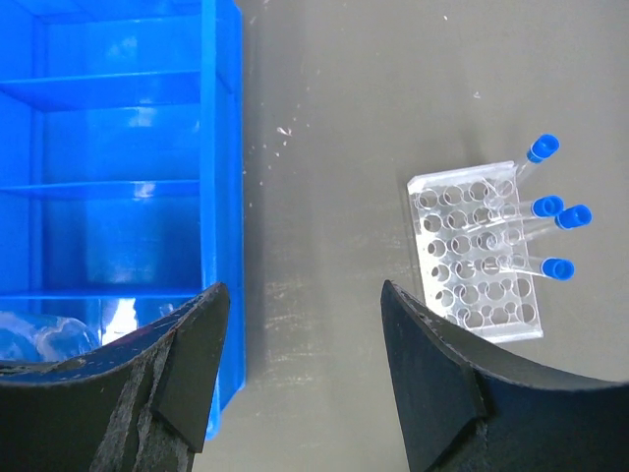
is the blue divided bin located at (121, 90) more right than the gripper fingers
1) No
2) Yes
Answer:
1) No
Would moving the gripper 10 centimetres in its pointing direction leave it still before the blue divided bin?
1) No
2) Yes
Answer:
2) Yes
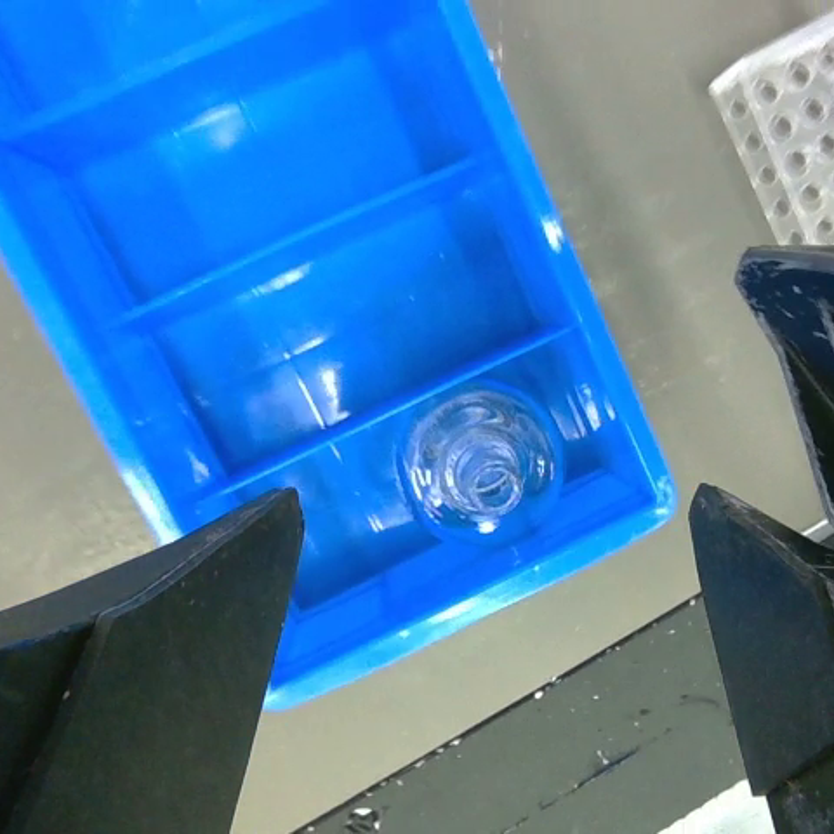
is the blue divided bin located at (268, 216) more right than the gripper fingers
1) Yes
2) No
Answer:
2) No
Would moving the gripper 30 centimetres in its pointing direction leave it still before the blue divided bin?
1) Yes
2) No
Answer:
2) No
